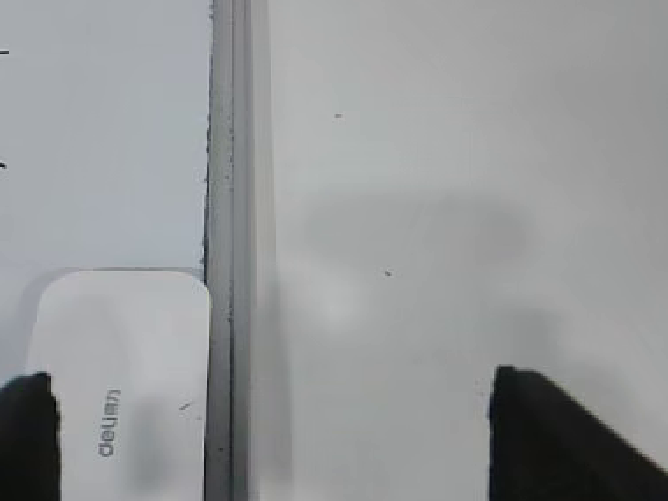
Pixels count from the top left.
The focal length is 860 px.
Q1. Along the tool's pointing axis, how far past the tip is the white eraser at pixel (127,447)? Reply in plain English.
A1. Along the tool axis, the white eraser at pixel (127,447) sits beyond the tool tip by 0.146 m.

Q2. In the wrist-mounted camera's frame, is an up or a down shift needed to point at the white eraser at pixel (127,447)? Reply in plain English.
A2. Going by the hand-eye camera, the hand must shift toward the white eraser at pixel (127,447) down.

